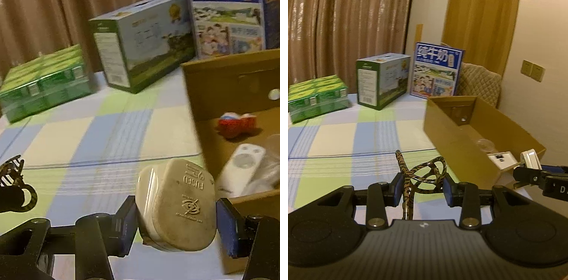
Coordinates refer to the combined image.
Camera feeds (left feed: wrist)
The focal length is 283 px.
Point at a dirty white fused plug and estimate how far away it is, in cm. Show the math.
Position in the image: (179, 207)
Opposite edges: (174, 251), (178, 158)
Apparent span = √((178 − 174)² + (251 − 158)²) = 93 px
Real span ≈ 4.5 cm
Distance = focal length × real span ÷ apparent span = 283 × 4.5 ÷ 93 = 13.7 cm
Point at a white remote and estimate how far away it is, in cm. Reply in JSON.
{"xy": [241, 168], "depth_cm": 37.6}
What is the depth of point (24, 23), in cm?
154.8
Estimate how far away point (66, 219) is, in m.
0.41
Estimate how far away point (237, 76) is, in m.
0.51
